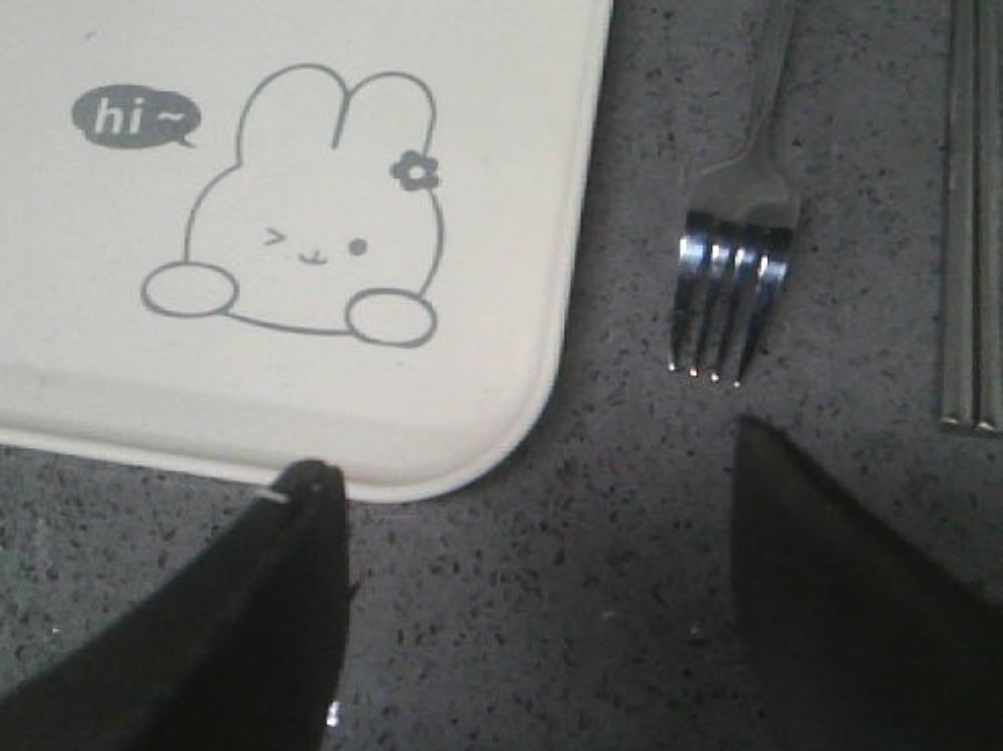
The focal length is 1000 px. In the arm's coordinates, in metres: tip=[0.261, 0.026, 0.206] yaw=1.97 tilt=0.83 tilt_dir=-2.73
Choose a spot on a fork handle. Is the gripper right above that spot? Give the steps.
Fork handle: pixel (778, 41)
Where the gripper would land: (555, 626)
Offset right in the picture ≈ 0.059 m
Offset up in the picture ≈ 0.138 m
Picture right, in the arm's axes = (cos(yaw), sin(yaw)) = (cos(1.97), sin(1.97)) = (-0.389, 0.921)
Picture up, in the arm's axes = (-sin(yaw), cos(yaw)) = (-0.921, -0.389)
Move = offset right × picture right + offset up × picture up = 0.059 × (-0.389, 0.921) + 0.138 × (-0.921, -0.389) = (-0.150, 0.001) m
New position = tip + move = (0.261, 0.026) + (-0.150, 0.001) = (0.111, 0.027) m
Distance to move = √((-0.150)² + 0.001²) = 0.150 m
Lined up (within 0.02 m)? 0.150 ≥ 0.02, so no
